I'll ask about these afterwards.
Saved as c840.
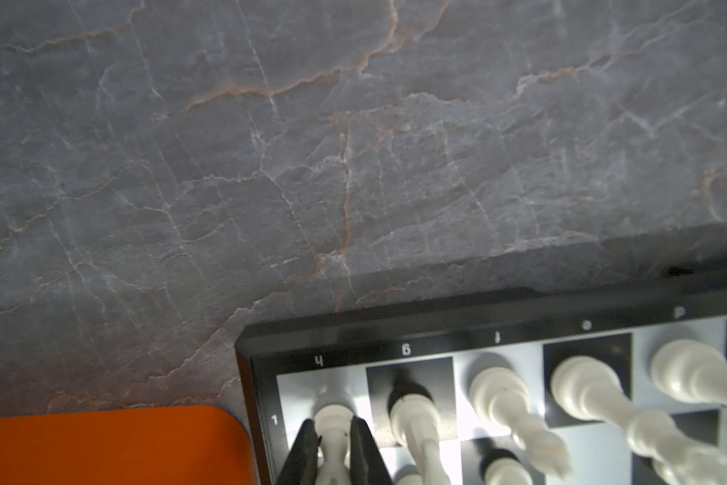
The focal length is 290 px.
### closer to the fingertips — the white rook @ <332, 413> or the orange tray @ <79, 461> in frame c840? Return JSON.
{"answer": "white rook"}

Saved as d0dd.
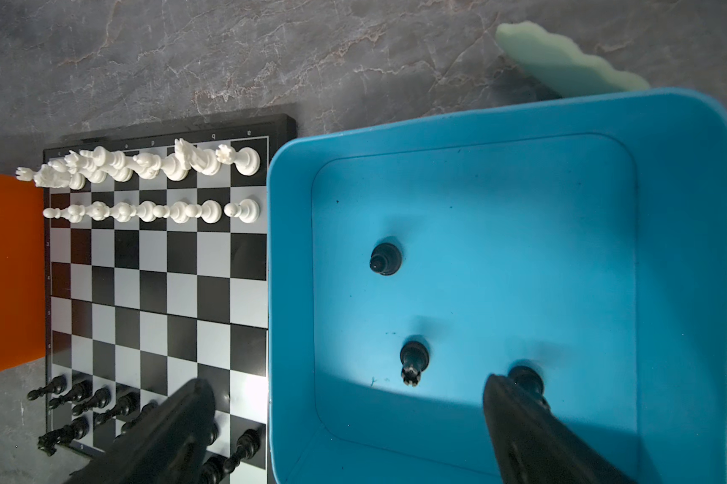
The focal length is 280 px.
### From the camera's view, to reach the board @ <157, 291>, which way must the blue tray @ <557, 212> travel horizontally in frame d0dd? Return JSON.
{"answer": "left"}

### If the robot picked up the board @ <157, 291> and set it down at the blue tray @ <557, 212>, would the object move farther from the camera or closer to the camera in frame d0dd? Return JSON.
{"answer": "closer"}

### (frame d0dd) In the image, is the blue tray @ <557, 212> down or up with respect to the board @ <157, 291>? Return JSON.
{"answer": "up"}

